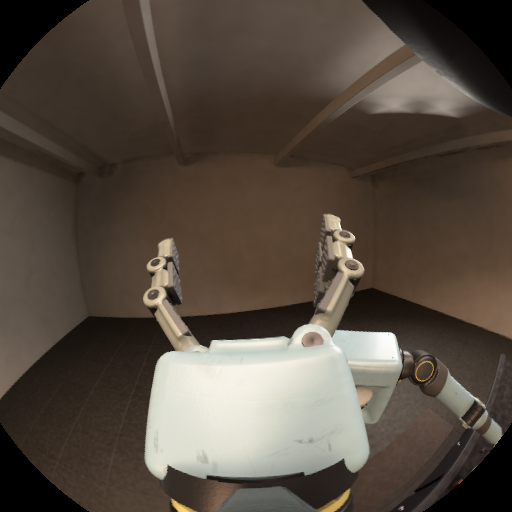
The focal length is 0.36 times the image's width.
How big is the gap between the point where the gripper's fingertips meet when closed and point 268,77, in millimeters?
2291

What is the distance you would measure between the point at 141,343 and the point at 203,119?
372.9 centimetres

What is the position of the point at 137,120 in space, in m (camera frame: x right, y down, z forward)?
(-1.709, -1.955, 1.751)

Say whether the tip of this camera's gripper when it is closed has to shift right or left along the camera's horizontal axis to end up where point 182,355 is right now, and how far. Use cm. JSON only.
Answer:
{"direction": "left", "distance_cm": 1.7}

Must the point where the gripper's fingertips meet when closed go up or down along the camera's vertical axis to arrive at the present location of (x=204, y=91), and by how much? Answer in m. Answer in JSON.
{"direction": "up", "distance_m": 1.947}

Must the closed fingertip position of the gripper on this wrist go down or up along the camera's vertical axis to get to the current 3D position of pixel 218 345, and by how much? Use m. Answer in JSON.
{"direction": "down", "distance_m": 0.043}

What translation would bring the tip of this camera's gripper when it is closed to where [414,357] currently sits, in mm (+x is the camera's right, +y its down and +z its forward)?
(482, 315, 199)

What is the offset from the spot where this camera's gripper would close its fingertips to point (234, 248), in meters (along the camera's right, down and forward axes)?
(-0.435, -0.143, 3.625)

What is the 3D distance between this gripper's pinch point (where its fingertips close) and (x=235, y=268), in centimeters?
371.4

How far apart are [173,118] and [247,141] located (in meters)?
1.594

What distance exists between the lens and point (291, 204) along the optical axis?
12.979ft

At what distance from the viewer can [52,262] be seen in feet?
6.526

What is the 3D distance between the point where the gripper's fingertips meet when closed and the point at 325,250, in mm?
65

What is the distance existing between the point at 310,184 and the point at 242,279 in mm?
2707

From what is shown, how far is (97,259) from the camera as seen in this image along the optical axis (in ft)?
9.938

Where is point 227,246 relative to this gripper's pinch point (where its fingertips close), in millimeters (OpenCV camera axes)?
(-575, -183, 3585)

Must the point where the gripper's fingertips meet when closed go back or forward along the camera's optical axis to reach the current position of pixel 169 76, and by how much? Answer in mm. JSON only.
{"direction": "forward", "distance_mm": 974}

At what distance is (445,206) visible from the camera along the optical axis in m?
2.363

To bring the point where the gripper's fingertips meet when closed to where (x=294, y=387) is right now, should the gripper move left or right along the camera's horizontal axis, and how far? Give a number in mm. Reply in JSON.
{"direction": "right", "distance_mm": 18}

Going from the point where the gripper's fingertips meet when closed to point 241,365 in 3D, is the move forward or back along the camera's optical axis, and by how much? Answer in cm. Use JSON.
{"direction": "back", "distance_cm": 9.7}
